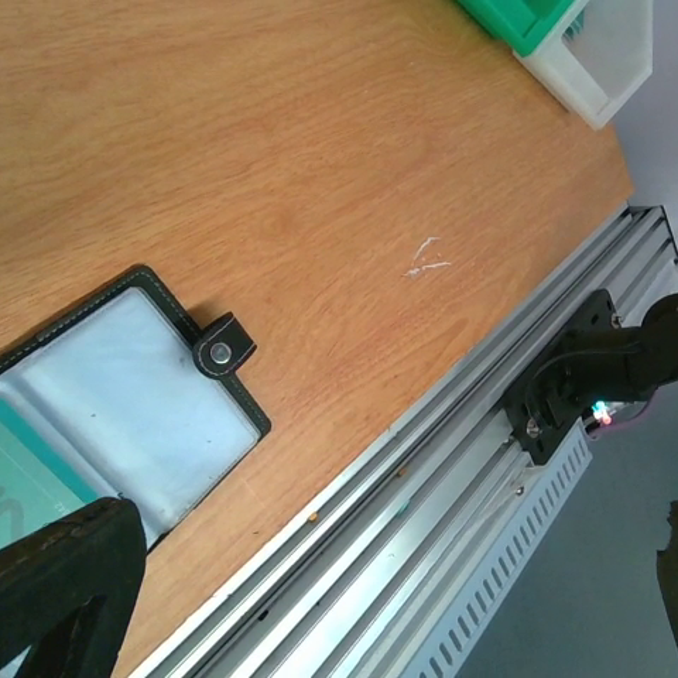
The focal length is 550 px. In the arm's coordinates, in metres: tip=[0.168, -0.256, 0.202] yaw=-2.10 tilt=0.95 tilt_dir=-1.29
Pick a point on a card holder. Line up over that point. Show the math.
Card holder: pixel (123, 401)
Going straight down, the gripper lands at: (93, 470)
Gap right in the picture ≈ 0.009 m
Gap up in the picture ≈ 0.028 m
Picture right, in the arm's axes = (cos(yaw), sin(yaw)) = (cos(-2.10), sin(-2.10)) = (-0.505, -0.863)
Picture up, in the arm's axes = (-sin(yaw), cos(yaw)) = (0.863, -0.505)
Move = gap right · picture right + gap up · picture up = 0.009 · (-0.505, -0.863) + 0.028 · (0.863, -0.505) = (0.020, -0.022) m
Goal = tip + move = (0.168, -0.256) + (0.020, -0.022) = (0.188, -0.278) m
Distance to move = √(0.020² + (-0.022)²) = 0.030 m
Already lined up (within 0.02 m)? 0.030 ≥ 0.02, so no
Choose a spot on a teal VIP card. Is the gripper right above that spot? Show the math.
Teal VIP card: pixel (13, 486)
Going straight down, the gripper lands at: (93, 470)
Gap right in the picture ≈ -0.028 m
Gap up in the picture ≈ -0.006 m
Picture right, in the arm's axes = (cos(yaw), sin(yaw)) = (cos(-2.10), sin(-2.10)) = (-0.505, -0.863)
Picture up, in the arm's axes = (-sin(yaw), cos(yaw)) = (0.863, -0.505)
Move = gap right · picture right + gap up · picture up = -0.028 · (-0.505, -0.863) + (-0.006) · (0.863, -0.505) = (0.009, 0.027) m
Goal = tip + move = (0.168, -0.256) + (0.009, 0.027) = (0.177, -0.229) m
Distance to move = √(0.009² + 0.027²) = 0.028 m
Lined up (within 0.02 m)? 0.028 ≥ 0.02, so no
